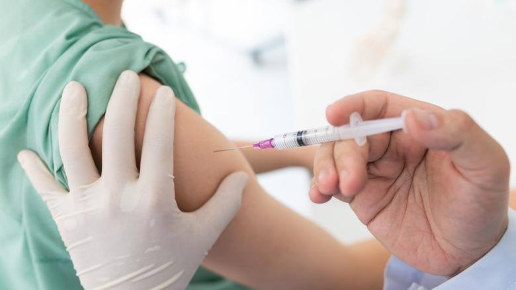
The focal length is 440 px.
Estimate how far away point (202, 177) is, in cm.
28.2
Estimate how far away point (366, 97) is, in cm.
22.5
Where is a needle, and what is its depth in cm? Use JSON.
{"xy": [233, 148], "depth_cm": 30.5}
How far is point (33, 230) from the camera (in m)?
0.289
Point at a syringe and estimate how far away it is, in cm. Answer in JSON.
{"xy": [331, 133], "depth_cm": 22.2}
